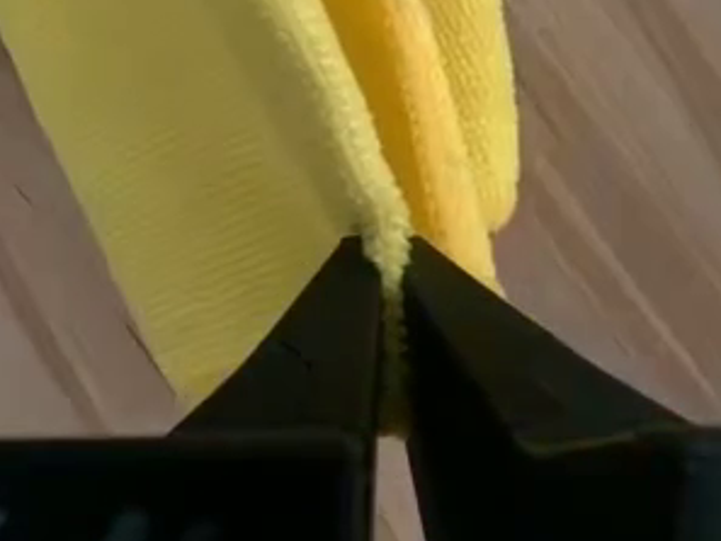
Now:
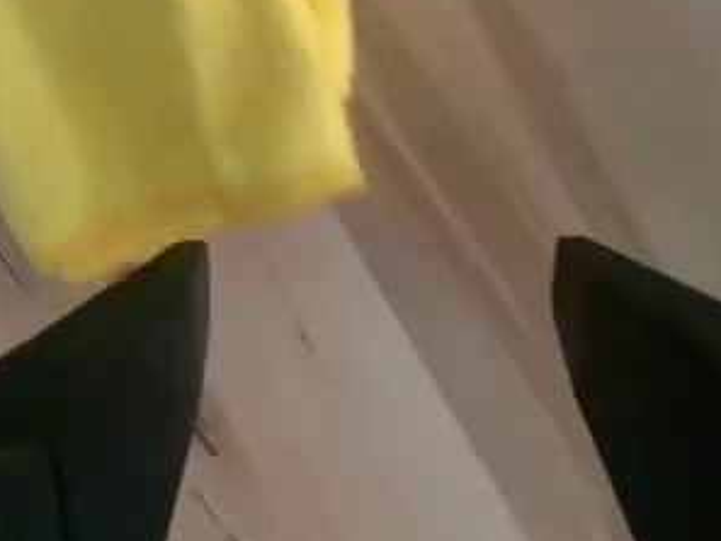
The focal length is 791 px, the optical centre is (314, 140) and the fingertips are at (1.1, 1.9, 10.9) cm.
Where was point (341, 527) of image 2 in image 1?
out of view
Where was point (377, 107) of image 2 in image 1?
[549, 178]
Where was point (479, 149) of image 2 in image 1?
[670, 222]
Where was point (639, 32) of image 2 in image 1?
out of view
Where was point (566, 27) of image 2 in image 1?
out of view
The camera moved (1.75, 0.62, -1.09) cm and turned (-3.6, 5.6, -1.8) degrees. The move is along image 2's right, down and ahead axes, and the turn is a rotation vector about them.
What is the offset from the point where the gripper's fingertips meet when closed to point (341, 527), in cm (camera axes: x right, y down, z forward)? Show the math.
Same point in image 1: out of view, so can't triangulate
Depth ~ 17.5 cm
Right of the camera = (x - centre x) * depth / focal length = (341 - 314) * 17.5 / 791 = 0.6 cm
Down from the camera = (y - centre y) * depth / focal length = (527 - 140) * 17.5 / 791 = 8.6 cm
From the fingertips = (right, down, depth) - fingertips = (0.6, 8.6, 17.5) - (1.1, 1.9, 10.9) = (-0.5, 6.7, 6.6) cm
Between the fingers? no
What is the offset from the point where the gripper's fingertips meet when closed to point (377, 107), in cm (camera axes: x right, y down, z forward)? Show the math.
Same point in image 1: (549, 178)
Lens distortion: small
With the camera's turn undone = (549, 178) rotated by (3.6, -5.6, 1.8) degrees = (466, 134)
Parallax in x = 466 - 377 = 89 px
Pixels from centre = 466 - 314 = 152 px
Depth = (focal length * move right - pixels from centre * move ahead) / parallax = (791 * 1.75 - 152 * (-1.09)) / 89 = (1384.25 - (-165.68)) / 89 = 1549.93 / 89 = 17.4 cm
Right of the camera = (x - centre x) * depth / focal length = (377 - 314) * 17.4 / 791 = 1.4 cm
Down from the camera = (y - centre y) * depth / focal length = (107 - 140) * 17.4 / 791 = -0.7 cm
From the fingertips = (right, down, depth) - fingertips = (1.4, -0.7, 17.4) - (1.1, 1.9, 10.9) = (0.3, -2.6, 6.5) cm
Between the fingers? no
